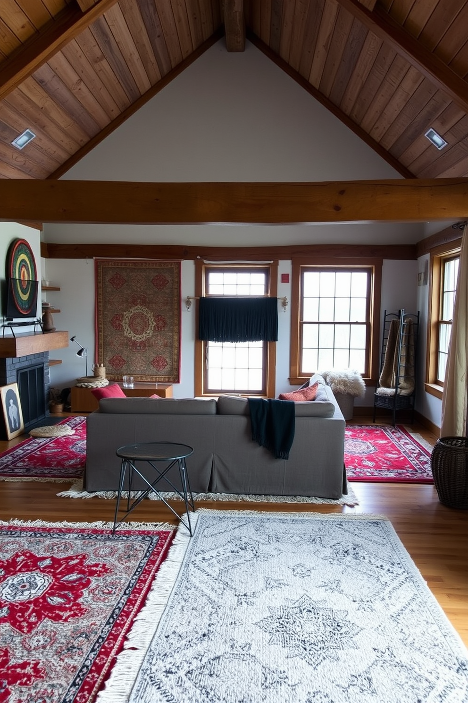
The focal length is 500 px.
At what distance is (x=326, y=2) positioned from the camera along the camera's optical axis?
15.5ft

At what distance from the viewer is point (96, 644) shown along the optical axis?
7.41ft

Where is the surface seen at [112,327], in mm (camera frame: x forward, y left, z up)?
(7461, 1792, 360)

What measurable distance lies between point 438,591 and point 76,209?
3.85 metres

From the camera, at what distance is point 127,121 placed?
6652mm

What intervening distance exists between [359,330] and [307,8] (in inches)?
159

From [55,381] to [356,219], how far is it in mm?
5287

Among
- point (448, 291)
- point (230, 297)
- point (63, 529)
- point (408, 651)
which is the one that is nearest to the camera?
point (408, 651)

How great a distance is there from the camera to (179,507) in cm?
380

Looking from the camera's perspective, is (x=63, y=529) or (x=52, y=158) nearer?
(x=63, y=529)

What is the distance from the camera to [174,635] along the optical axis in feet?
7.59

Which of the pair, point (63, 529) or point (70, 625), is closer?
point (70, 625)

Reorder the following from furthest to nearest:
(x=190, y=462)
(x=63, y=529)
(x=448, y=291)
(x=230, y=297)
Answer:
(x=230, y=297) > (x=448, y=291) > (x=190, y=462) > (x=63, y=529)

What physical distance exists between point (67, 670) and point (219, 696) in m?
0.65

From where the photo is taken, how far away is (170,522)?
3.53 m

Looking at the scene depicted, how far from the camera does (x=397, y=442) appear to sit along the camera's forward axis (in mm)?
5805

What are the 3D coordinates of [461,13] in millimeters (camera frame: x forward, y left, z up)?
(3475, -1567, 2328)

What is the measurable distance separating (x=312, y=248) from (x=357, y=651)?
5.74 m

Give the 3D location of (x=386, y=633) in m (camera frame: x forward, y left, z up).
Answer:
(2.34, -0.71, -1.31)

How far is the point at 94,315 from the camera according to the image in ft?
24.5

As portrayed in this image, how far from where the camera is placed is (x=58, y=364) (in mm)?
7383

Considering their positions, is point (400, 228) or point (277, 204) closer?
point (277, 204)

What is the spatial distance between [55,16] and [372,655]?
509cm
